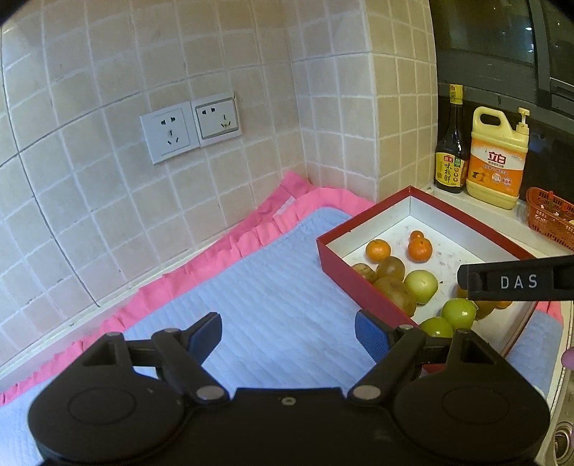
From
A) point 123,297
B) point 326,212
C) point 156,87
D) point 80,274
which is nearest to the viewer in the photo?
point 156,87

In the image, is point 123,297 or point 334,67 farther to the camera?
point 123,297

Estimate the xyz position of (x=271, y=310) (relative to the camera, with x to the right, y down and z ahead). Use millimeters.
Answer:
(-23, 88, 383)

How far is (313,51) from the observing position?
1.297ft

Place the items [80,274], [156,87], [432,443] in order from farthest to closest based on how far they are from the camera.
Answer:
[80,274] → [156,87] → [432,443]

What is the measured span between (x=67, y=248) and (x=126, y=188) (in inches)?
5.74

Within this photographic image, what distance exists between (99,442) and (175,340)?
0.055m

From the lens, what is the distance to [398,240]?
443mm

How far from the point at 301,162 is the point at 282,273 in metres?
0.274

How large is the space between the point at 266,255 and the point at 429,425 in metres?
0.451

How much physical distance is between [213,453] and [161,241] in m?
0.461

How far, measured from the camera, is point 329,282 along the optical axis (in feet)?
1.346

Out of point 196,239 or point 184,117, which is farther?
point 196,239

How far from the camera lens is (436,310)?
1.063 ft

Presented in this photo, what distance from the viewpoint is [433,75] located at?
436mm

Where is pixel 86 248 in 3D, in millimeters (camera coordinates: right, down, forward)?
(-336, -3, 354)

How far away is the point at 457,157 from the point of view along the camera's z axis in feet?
1.650

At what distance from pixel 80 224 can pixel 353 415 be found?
0.455 metres

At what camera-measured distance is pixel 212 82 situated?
0.379 metres

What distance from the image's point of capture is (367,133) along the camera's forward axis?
0.415 meters

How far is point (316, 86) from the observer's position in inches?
17.45

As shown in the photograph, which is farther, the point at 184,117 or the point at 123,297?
the point at 123,297

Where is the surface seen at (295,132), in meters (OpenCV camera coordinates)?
(0.016, -0.254, 0.533)
